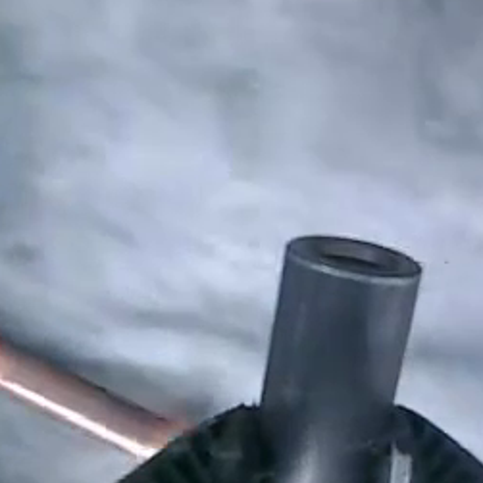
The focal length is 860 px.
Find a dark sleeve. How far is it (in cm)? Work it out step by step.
Position in the image: (337, 341)
Edge pixels: (266, 367), (396, 389)
Span in the image = √((396 − 266)² + (389 − 367)²) = 132 px
Physical span ≈ 1.7 cm
Depth = focal length × physical span / span in the image = 860 × 1.7 / 132 = 11.1 cm
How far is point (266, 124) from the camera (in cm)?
17.5
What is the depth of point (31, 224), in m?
0.18
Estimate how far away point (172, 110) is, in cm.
17.4
